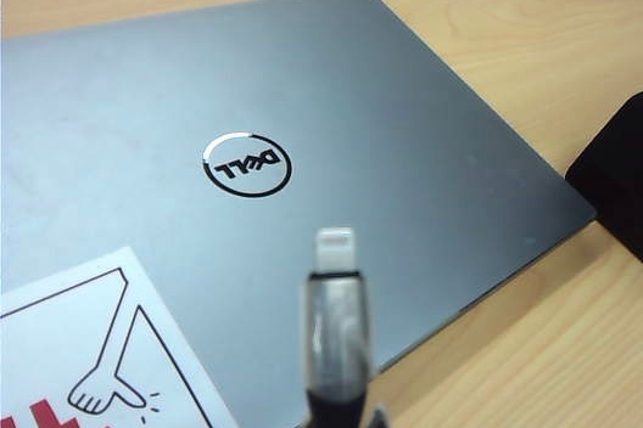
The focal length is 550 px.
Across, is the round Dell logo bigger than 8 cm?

No.

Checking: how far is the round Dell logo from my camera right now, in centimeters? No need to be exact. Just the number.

26

